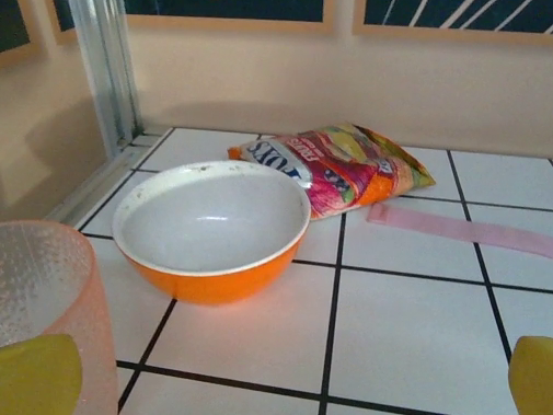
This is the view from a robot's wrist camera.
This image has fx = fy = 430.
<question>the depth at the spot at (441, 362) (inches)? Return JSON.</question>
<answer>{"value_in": 9.2}</answer>
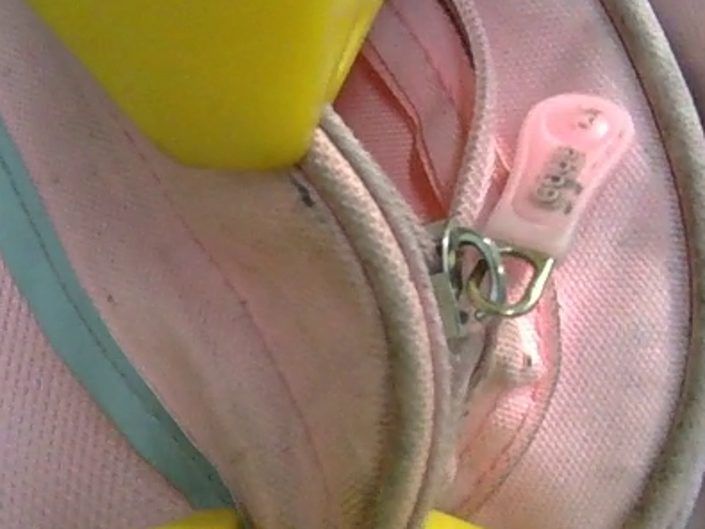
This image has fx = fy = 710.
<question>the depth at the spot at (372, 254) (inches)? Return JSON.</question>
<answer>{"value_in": 2.9}</answer>
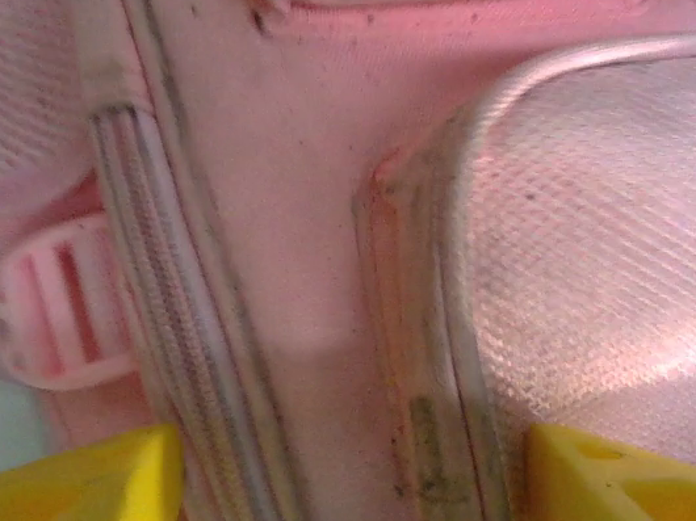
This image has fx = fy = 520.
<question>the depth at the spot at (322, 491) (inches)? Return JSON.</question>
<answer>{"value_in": 3.9}</answer>
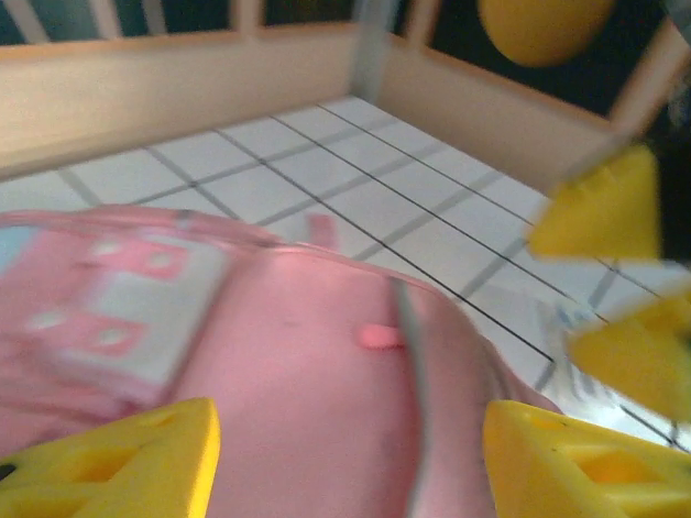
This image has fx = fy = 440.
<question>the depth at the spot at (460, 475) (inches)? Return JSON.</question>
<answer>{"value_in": 7.6}</answer>
